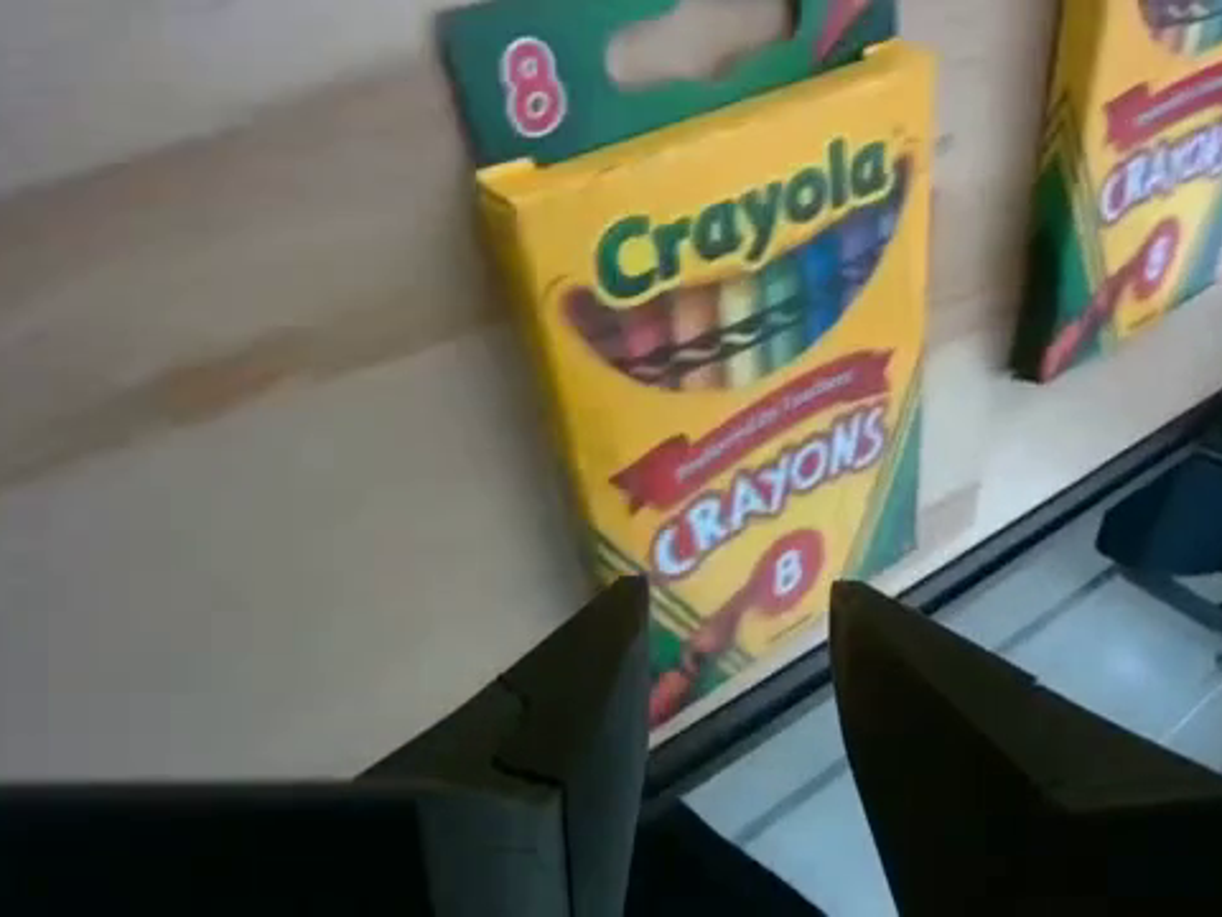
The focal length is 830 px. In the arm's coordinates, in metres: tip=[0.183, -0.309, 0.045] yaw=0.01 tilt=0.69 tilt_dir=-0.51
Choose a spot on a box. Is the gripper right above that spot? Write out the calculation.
Box: at (721, 383)
Where the gripper would land: (645, 516)
Error right in the image ≈ 0.015 m
Error up in the image ≈ 0.018 m
Image right, in the arm's axes = (cos(yaw), sin(yaw)) = (cos(0.01), sin(0.01)) = (1.000, 0.010)
Image up, in the arm's axes = (-sin(yaw), cos(yaw)) = (-0.010, 1.000)
Move = error right × image right + error up × image up = 0.015 × (1.000, 0.010) + 0.018 × (-0.010, 1.000) = (0.015, 0.018) m
Target = tip + move = (0.183, -0.309) + (0.015, 0.018) = (0.198, -0.291) m
Length of the move = √(0.015² + 0.018²) = 0.023 m
Lined up (within 0.02 m)? 0.023 ≥ 0.02, so no
